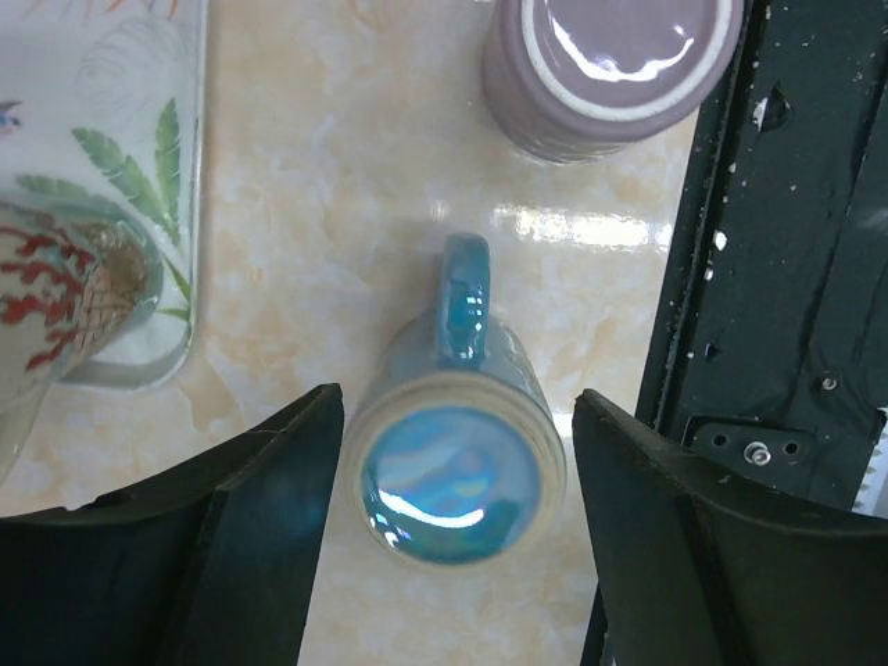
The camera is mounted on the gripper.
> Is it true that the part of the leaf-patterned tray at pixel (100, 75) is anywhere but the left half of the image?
no
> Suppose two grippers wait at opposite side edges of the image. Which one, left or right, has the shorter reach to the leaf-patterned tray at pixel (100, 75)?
left
